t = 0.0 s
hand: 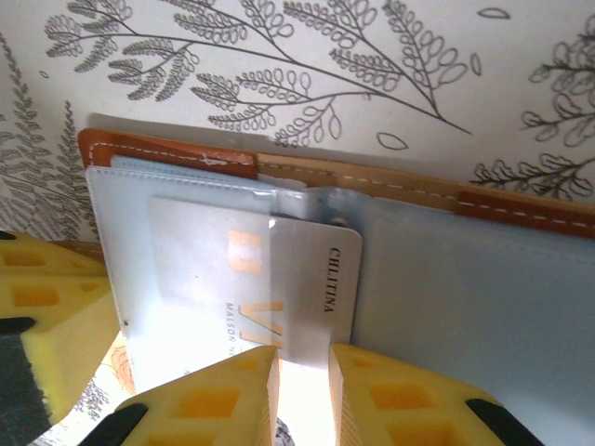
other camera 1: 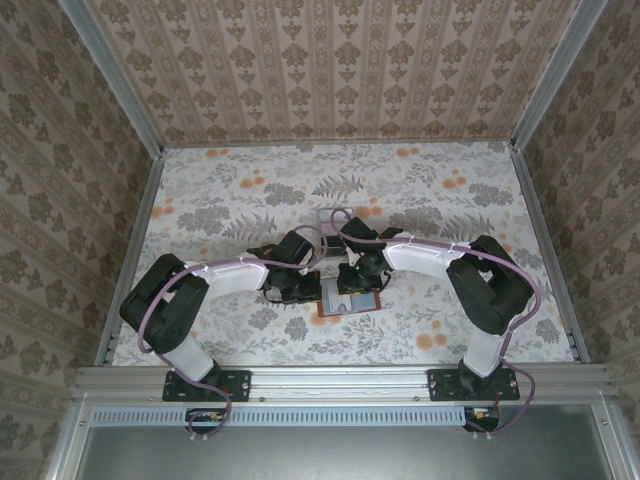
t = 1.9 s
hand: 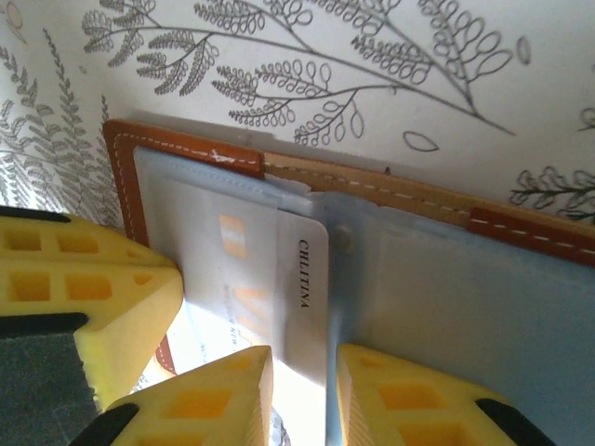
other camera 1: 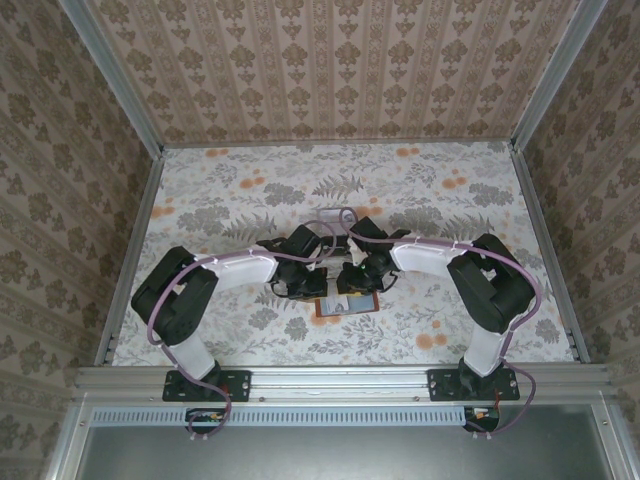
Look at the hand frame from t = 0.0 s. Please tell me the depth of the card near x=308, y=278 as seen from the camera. Approximately 8.6cm.
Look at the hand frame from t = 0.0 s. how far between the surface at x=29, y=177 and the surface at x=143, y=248 Approximately 6.3cm.
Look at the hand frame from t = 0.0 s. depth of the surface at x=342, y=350 Approximately 8.4cm.
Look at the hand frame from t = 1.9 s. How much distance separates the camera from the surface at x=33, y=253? Approximately 9.0cm.
